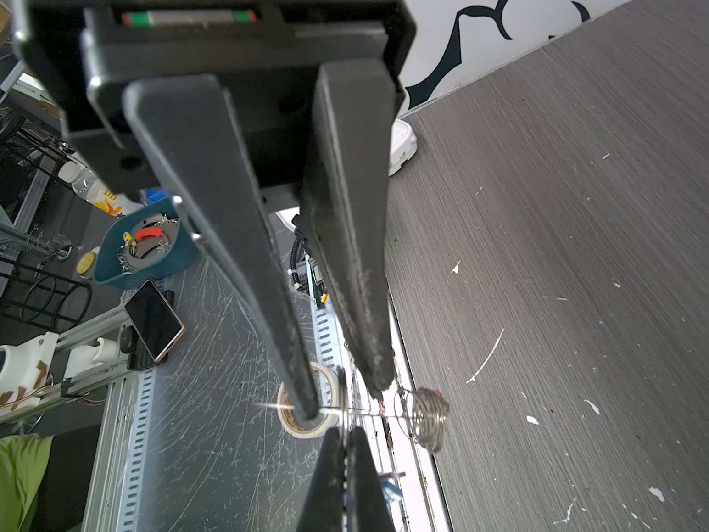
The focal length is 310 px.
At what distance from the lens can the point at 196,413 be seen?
0.498 metres

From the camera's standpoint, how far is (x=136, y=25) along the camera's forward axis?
6.9 centimetres

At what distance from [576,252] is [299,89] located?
0.430 meters

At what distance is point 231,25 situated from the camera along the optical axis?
0.077m

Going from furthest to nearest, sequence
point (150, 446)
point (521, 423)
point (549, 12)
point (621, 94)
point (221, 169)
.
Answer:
point (549, 12) > point (150, 446) > point (621, 94) > point (521, 423) > point (221, 169)

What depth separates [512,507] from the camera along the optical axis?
1.060ft

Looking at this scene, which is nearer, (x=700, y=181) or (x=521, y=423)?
(x=521, y=423)

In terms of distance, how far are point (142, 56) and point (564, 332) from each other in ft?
1.429

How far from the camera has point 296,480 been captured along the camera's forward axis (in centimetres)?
40.5

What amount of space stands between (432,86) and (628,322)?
1.701ft

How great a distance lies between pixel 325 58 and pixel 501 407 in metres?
0.388

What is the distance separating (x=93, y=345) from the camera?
2.126 ft

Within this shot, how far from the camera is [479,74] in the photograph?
644mm

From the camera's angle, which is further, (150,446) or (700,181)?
(150,446)

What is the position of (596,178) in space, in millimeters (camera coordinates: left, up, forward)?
(-324, 110, 427)

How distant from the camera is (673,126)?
1.376 ft

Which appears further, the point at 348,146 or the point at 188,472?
the point at 188,472

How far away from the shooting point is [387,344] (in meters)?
0.092

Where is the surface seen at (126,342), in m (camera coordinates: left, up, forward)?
(0.452, -0.141, 0.596)

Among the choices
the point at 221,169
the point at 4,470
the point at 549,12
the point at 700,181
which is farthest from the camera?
the point at 4,470

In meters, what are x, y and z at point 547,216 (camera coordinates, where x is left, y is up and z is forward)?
(-0.261, 0.063, 0.429)

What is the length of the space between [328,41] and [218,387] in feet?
1.748

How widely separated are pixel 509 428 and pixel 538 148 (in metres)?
0.371
